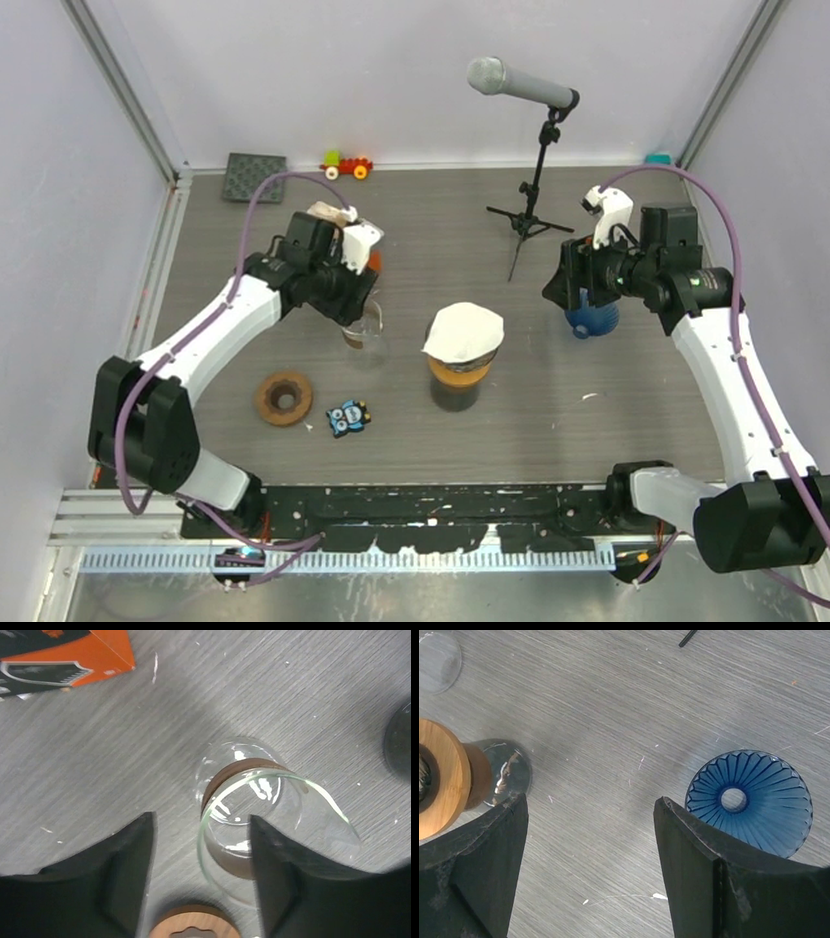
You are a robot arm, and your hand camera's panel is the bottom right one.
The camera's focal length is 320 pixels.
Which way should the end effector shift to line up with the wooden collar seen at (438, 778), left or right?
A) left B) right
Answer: A
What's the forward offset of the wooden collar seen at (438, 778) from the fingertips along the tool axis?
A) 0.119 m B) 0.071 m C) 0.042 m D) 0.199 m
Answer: B
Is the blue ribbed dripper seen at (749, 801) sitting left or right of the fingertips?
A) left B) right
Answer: B
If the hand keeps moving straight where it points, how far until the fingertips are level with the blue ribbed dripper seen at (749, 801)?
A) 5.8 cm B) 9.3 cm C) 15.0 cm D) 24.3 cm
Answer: B
